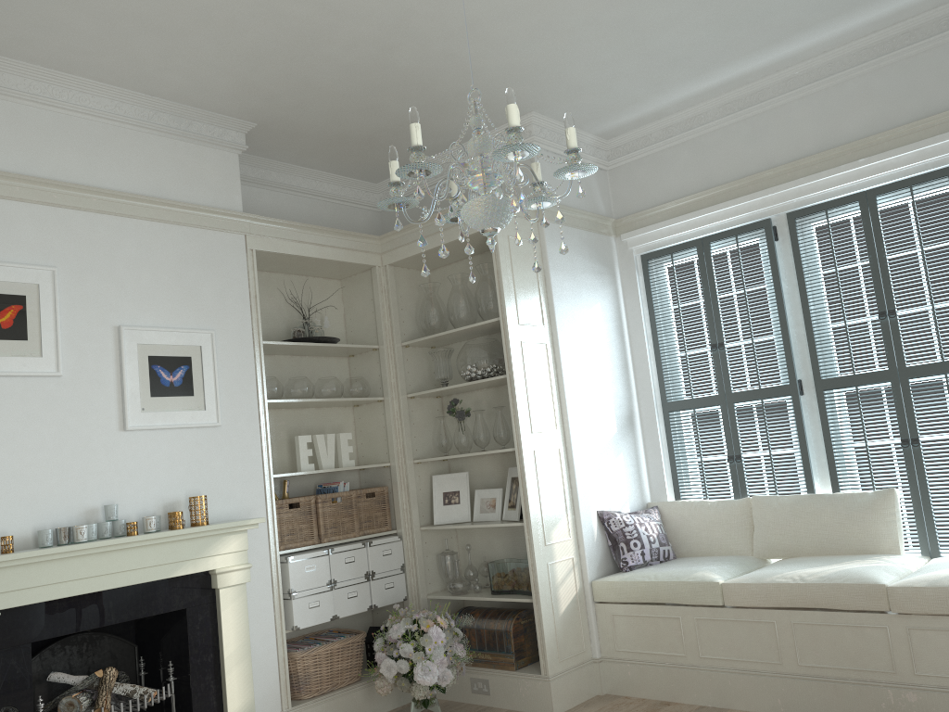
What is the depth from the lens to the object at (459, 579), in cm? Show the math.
Opposite edges: (457, 560), (457, 595)
Physical size parallel to the image plane ≈ 21.0 cm
Size in the image = 595 − 560 = 35 px
Focal length ≈ 820 px
Depth = focal length × physical size ÷ size in the image = 820 × 21.0 ÷ 35 = 492.0 cm
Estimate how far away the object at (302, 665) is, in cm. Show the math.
Opposite edges: (305, 647), (305, 693)
Physical size parallel to the image plane ≈ 25.4 cm
Size in the image = 693 − 647 = 46 px
Depth = focal length × physical size ÷ size in the image = 820 × 25.4 ÷ 46 = 452.8 cm
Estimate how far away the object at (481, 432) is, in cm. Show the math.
Opposite edges: (481, 409), (481, 449)
Physical size parallel to the image plane ≈ 24.1 cm
Size in the image = 449 − 409 = 40 px
Depth = focal length × physical size ÷ size in the image = 820 × 24.1 ÷ 40 = 494.1 cm
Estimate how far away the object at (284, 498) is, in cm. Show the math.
Opposite edges: (284, 479), (281, 549)
Physical size parallel to the image plane ≈ 39.8 cm
Size in the image = √((284 − 281)² + (549 − 479)²) = 70 px
Depth = focal length × physical size ÷ size in the image = 820 × 39.8 ÷ 70 = 466.2 cm
